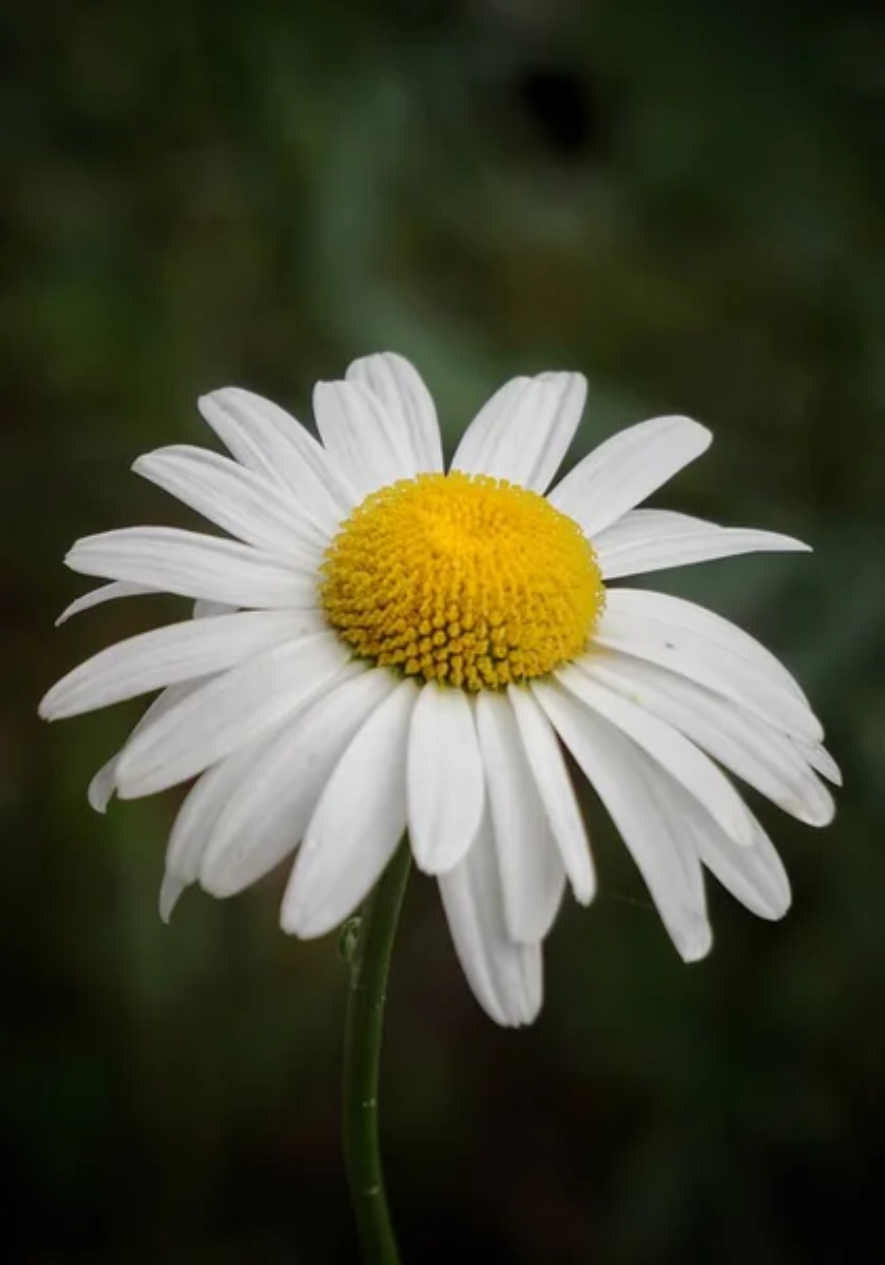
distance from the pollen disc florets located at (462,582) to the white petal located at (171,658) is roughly 18 mm
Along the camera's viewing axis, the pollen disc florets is 138 mm out.
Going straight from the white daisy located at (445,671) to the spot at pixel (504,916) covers 17 mm.
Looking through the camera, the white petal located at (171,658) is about 133 mm away.
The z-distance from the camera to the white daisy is 135 mm.
